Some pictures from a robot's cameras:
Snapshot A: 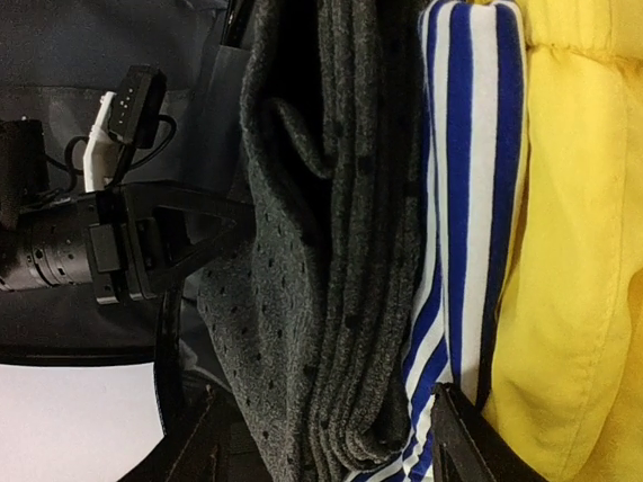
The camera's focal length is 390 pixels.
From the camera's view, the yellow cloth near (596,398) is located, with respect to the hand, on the right.
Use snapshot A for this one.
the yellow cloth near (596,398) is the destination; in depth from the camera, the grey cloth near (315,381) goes closer
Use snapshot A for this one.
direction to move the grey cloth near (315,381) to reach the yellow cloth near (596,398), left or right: right
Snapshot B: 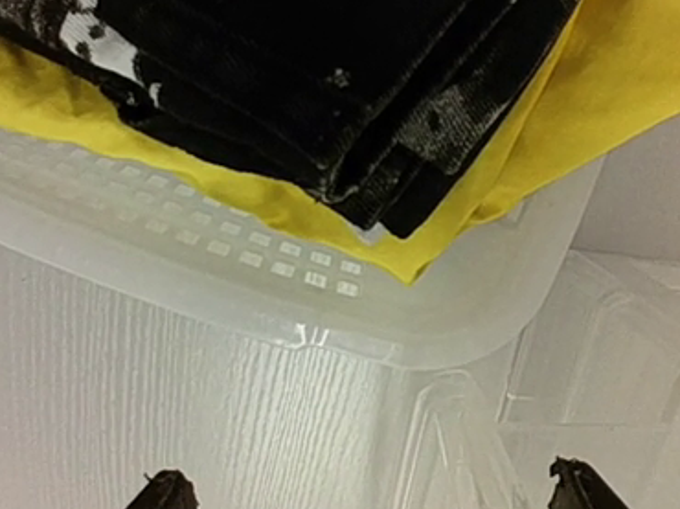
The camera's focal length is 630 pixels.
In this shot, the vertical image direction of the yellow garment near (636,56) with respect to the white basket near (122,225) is up.
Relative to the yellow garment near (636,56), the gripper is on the left.
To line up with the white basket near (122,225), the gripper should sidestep left.
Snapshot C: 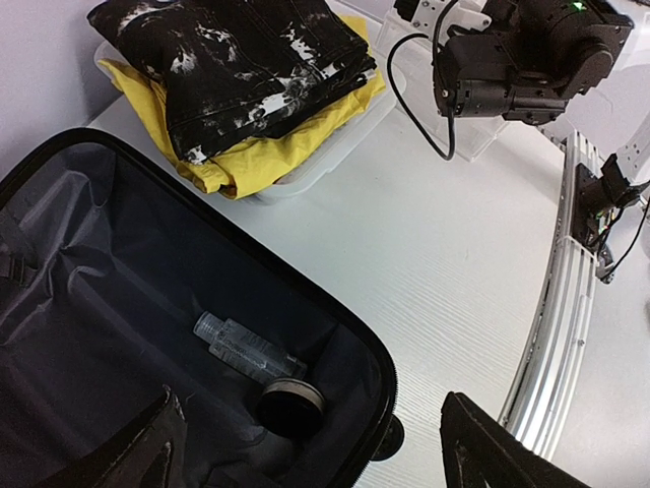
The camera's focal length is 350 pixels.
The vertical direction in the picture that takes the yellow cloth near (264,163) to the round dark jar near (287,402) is down.
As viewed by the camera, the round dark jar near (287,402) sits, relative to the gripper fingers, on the left.
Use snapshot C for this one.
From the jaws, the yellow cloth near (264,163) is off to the left as seen in the photo.
